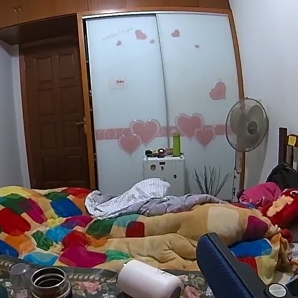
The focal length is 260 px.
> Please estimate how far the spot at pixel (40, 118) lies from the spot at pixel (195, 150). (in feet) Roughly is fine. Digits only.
6
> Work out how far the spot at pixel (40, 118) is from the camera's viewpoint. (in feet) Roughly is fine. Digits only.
10
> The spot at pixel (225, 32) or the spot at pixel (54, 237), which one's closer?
spot at pixel (54, 237)
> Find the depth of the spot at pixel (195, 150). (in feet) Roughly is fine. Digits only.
8
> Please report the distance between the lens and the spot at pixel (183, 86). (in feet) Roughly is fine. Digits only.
8
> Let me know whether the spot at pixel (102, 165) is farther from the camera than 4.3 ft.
yes
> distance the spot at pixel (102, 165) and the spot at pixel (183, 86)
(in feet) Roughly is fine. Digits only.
4
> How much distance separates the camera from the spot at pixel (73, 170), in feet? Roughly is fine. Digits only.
10
